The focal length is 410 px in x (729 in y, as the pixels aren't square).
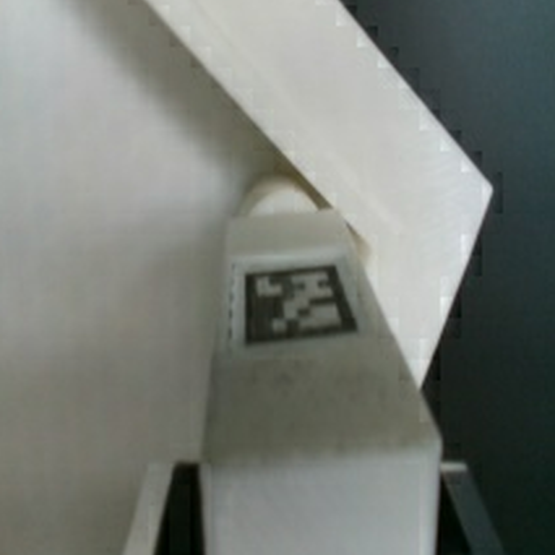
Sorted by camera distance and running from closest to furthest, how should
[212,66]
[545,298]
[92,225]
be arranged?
[212,66] < [92,225] < [545,298]

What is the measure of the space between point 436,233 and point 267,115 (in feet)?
0.17

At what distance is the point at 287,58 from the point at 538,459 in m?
0.14

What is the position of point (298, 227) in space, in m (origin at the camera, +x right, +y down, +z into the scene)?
(0.005, -0.007, 0.107)

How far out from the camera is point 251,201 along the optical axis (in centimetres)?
12.2

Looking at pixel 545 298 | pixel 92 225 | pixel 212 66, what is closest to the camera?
pixel 212 66

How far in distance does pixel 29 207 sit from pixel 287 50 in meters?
0.09

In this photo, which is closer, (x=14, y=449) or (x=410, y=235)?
(x=410, y=235)

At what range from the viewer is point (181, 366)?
0.467 ft

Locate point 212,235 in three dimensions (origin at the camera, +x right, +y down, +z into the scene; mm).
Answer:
(-22, -8, 137)

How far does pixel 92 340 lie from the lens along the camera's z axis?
5.45 inches

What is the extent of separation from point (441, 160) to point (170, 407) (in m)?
0.10

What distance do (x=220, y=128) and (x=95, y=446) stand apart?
7.6 cm

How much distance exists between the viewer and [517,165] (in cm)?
14.7

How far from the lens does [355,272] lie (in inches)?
3.60

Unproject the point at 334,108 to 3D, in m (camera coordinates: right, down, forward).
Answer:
(0.015, -0.025, 0.109)

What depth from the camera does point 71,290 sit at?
0.14 metres

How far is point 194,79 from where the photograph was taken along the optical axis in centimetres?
12.9

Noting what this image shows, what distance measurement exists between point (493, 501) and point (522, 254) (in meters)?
0.06

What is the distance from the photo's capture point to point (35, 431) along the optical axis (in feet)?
0.46

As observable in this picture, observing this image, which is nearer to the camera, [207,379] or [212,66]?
[212,66]

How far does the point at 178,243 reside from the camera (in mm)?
136

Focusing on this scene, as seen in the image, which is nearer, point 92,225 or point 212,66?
point 212,66
